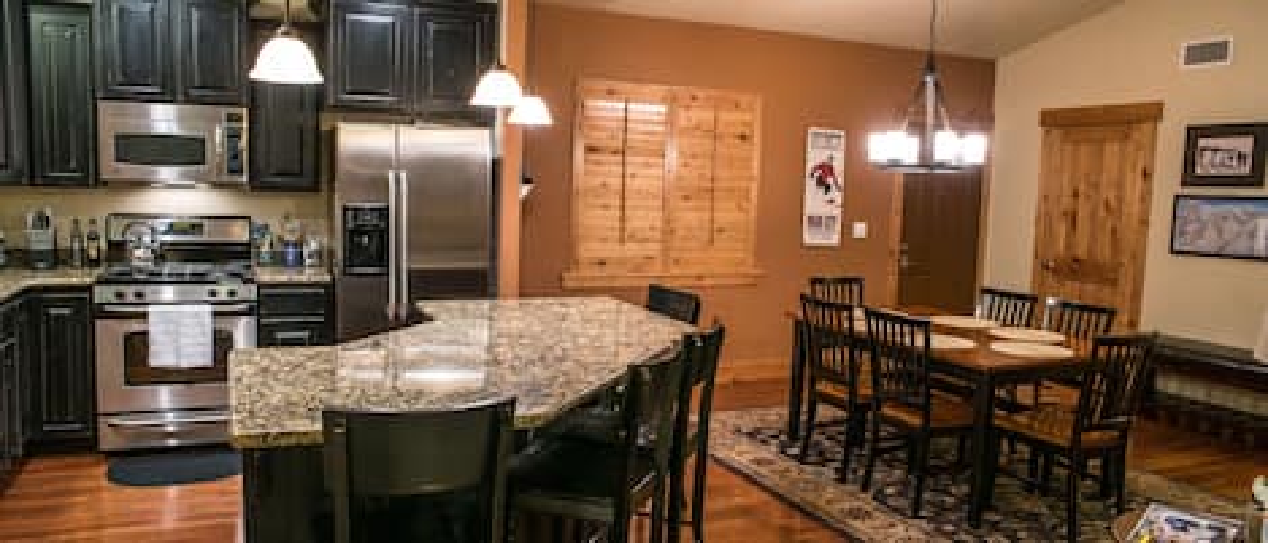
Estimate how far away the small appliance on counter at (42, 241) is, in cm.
497.3
